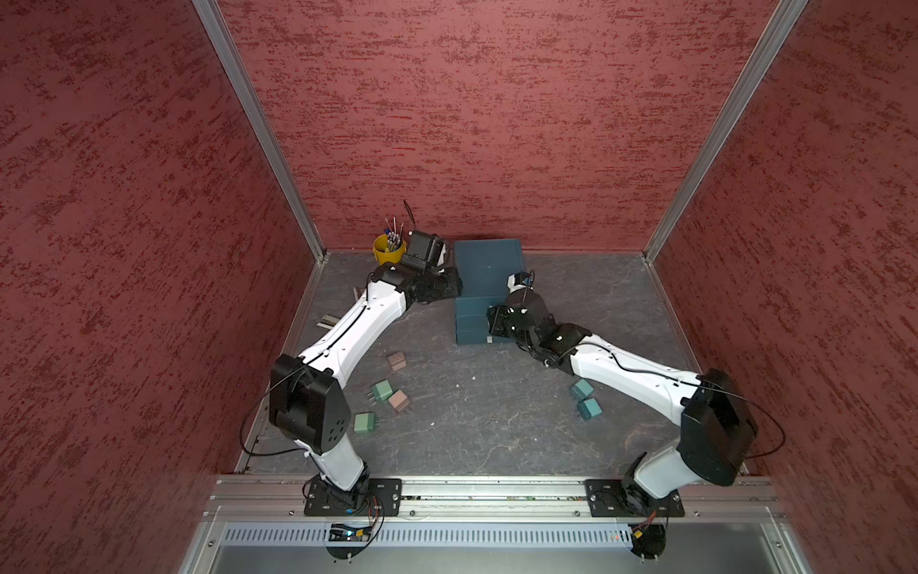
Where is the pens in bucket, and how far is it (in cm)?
(394, 237), 103.4 cm
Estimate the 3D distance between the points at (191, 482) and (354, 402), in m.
0.343
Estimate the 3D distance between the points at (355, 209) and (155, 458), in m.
0.778
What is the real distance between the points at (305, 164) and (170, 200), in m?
0.411
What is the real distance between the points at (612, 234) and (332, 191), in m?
0.946
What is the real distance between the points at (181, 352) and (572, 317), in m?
0.952
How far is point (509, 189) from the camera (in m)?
1.063
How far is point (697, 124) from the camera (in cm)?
91.6
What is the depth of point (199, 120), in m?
0.717
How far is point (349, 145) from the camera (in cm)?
95.8
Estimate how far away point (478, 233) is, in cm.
121.3
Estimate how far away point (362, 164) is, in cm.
100.5
